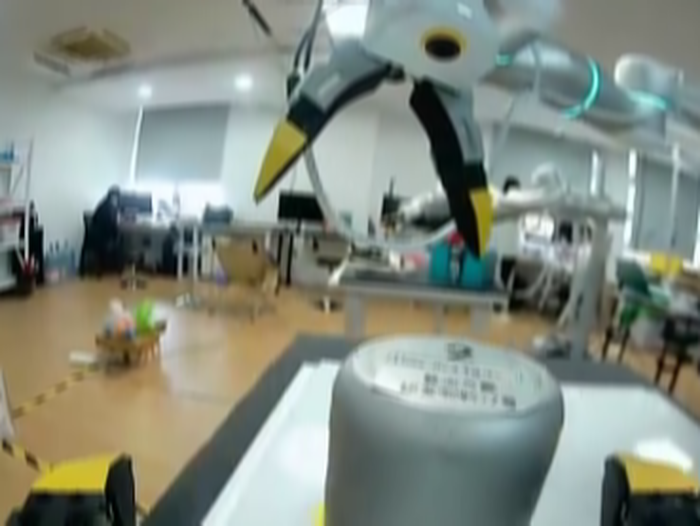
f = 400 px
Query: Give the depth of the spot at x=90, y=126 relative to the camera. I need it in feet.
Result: 14.3
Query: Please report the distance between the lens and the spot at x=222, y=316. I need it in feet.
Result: 11.6
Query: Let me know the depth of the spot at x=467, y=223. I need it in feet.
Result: 0.9
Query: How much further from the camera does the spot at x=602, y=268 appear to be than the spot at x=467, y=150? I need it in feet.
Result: 5.6
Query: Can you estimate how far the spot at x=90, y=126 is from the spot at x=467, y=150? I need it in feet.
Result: 18.8
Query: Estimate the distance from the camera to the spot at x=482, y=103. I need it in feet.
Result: 14.5
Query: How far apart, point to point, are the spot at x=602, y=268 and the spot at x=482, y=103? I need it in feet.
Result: 10.3
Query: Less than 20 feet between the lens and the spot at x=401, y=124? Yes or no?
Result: yes
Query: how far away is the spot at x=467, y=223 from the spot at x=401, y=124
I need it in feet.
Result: 16.6
